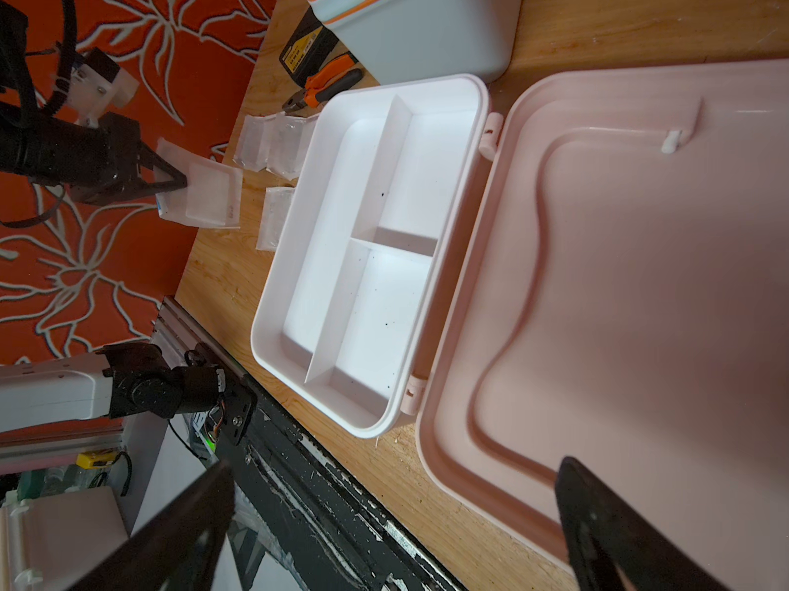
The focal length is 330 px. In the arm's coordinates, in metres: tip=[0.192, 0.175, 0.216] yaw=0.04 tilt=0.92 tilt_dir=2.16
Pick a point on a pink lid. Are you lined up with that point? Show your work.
Pink lid: at (661, 341)
Where the gripper would land if lowered straight down: (513, 437)
Gap right in the picture ≈ 0.073 m
Gap up in the picture ≈ 0.045 m
Picture right, in the arm's axes = (cos(yaw), sin(yaw)) = (cos(0.04), sin(0.04)) = (0.999, 0.040)
Picture up, in the arm's axes = (-sin(yaw), cos(yaw)) = (-0.040, 0.999)
Move = gap right · picture right + gap up · picture up = 0.073 · (0.999, 0.040) + 0.045 · (-0.040, 0.999) = (0.071, 0.048) m
Target = tip + move = (0.192, 0.175) + (0.071, 0.048) = (0.263, 0.223) m
Length of the move = √(0.071² + 0.048²) = 0.086 m
Lined up (within 0.02 m)? 0.086 ≥ 0.02, so no
